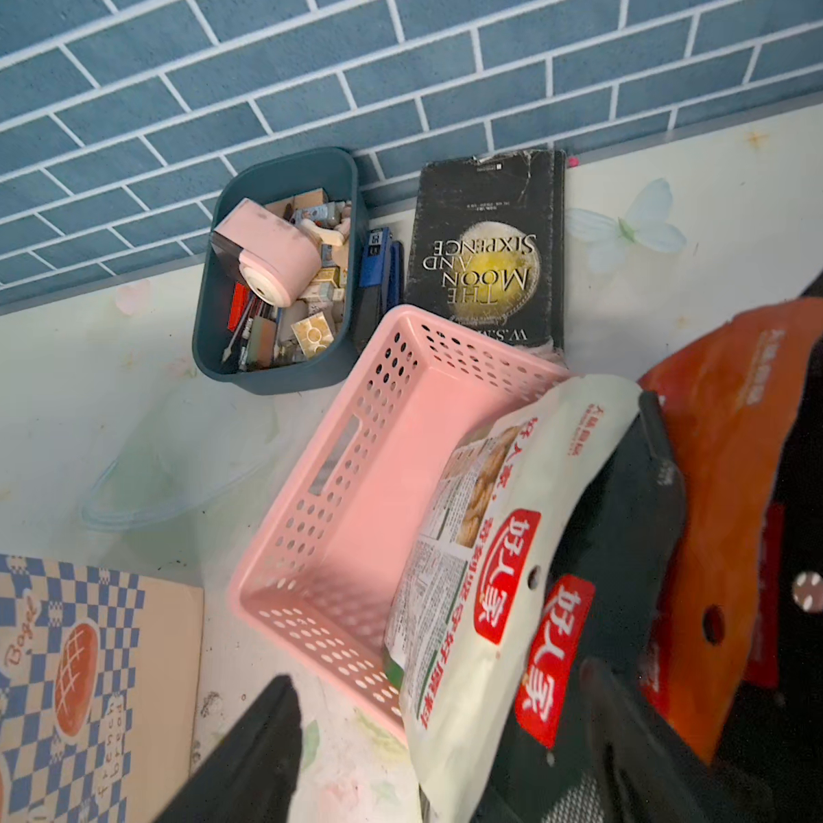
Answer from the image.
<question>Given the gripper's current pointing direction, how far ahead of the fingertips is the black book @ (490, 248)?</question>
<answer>That'd be 42.1cm.</answer>
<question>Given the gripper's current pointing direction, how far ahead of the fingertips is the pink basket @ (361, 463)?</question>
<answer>That'd be 29.5cm.</answer>
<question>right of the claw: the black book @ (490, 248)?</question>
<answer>Yes.</answer>
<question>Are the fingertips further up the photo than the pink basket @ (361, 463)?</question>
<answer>No.</answer>
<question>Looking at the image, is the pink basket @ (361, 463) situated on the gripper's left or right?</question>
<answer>For the pink basket @ (361, 463), it's left.</answer>
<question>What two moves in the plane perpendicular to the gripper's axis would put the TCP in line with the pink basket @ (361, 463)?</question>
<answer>It's 6.8cm to the left and 12.5cm down in the gripper's frame.</answer>
